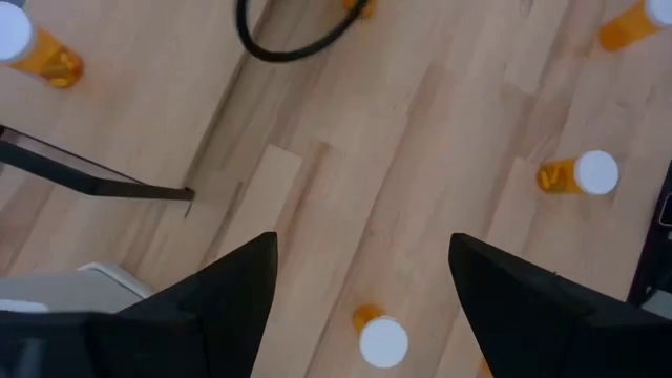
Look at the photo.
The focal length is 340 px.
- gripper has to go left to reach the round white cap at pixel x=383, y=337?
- No.
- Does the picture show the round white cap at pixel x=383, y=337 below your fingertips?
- Yes.
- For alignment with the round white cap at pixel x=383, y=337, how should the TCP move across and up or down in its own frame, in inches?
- Shift 1 in right and 7 in down.
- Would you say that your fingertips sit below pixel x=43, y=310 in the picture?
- No.
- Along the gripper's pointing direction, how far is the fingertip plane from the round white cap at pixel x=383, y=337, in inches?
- Around 6 in to go.
